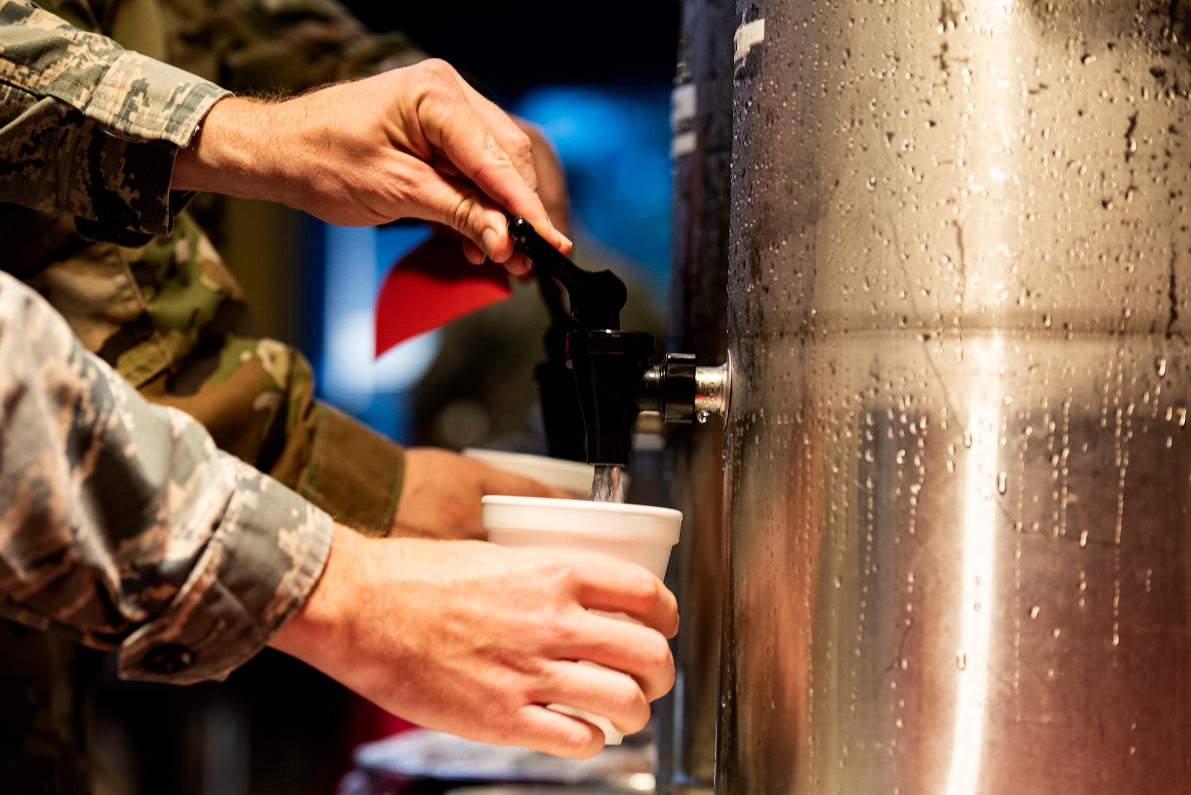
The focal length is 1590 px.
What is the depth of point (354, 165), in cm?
76.6
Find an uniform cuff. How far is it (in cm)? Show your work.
Position in the image: (236, 586)
Edge pixels: (159, 681), (302, 500)
Size in pixels = √((302 − 159)² + (681 − 500)²) = 231 px
True size ≈ 9.0 cm
Depth = focal length × true size / size in pixels = 1590 × 9.0 / 231 = 61.9 cm
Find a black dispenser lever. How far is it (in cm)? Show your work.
Position in the image: (606, 359)
Edge pixels: (513, 219), (668, 421)
Size in pixels = √((668 − 513)² + (421 − 219)²) = 255 px
True size ≈ 11.4 cm
Depth = focal length × true size / size in pixels = 1590 × 11.4 / 255 = 71.1 cm
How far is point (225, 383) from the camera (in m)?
0.978
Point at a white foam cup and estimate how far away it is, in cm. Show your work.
Position in the image: (586, 537)
Edge pixels: (486, 496), (629, 618)
Size in pixels = √((629 − 486)² + (618 − 496)²) = 188 px
True size ≈ 7.7 cm
Depth = focal length × true size / size in pixels = 1590 × 7.7 / 188 = 65.1 cm
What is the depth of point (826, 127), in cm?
65.6
